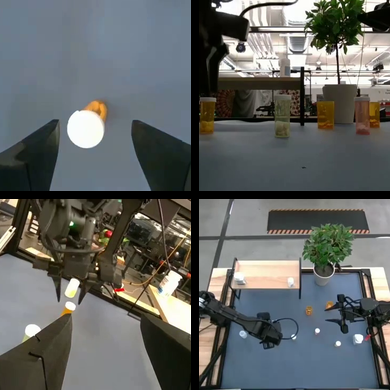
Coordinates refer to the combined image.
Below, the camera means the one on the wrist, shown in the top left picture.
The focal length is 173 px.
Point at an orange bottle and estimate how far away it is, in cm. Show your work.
Location: (87, 126)
Edges: (68, 120), (104, 126)
Size in pixels = √((104 − 68)² + (126 − 120)²) = 36 px
Real size ≈ 2.5 cm
Depth = focal length × real size / size in pixels = 173 × 2.5 / 36 = 12.0 cm
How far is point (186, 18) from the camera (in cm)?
14.5
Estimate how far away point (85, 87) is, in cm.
17.3
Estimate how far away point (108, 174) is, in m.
0.181
